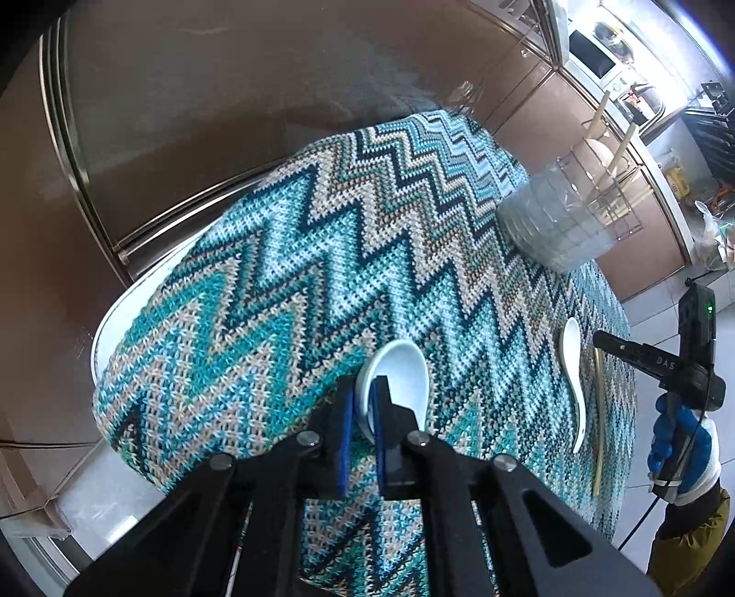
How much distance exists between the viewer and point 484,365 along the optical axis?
174mm

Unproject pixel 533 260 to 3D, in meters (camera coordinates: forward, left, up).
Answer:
(0.265, -0.185, 0.054)

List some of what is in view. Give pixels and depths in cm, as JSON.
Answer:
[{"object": "pale blue ceramic spoon", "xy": [404, 372], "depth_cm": 13.5}, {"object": "zigzag cloth", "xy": [285, 294], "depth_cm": 13.6}, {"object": "white spoon", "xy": [572, 368], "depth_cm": 21.7}, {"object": "rack", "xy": [565, 221], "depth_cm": 20.6}]

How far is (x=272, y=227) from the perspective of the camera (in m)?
0.148

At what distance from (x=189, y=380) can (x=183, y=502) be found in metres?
0.065

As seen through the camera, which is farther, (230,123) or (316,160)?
(316,160)

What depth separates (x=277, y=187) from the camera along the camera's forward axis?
15.7 centimetres

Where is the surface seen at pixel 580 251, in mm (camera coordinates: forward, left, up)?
(237, -237, 63)

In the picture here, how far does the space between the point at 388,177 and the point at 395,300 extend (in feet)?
0.363

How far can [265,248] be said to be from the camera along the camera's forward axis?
0.465ft

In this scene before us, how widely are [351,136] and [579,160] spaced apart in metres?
0.204

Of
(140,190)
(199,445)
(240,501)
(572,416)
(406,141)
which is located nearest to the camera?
(240,501)

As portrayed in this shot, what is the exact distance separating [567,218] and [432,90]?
0.238 meters

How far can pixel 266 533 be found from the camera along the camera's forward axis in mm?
42

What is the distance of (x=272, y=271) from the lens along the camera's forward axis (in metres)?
0.138

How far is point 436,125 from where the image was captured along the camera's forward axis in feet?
0.994

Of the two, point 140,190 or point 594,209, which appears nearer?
point 140,190

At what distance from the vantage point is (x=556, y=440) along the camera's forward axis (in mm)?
181
